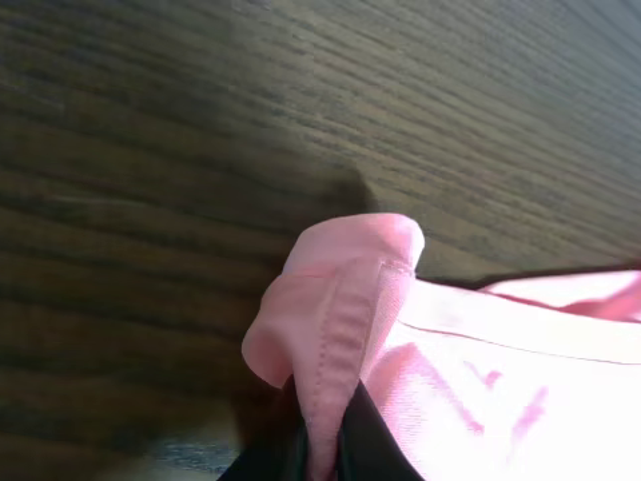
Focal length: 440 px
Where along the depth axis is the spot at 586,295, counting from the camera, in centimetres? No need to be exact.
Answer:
18 cm from the camera.
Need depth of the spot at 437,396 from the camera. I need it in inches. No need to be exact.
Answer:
It's 6 in away.
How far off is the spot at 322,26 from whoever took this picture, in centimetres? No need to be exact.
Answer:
That's 14 cm.
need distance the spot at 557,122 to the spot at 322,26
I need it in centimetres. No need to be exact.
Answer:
Close to 12 cm.
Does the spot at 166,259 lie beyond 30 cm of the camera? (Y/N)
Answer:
N
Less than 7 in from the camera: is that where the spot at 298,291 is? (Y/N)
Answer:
Y
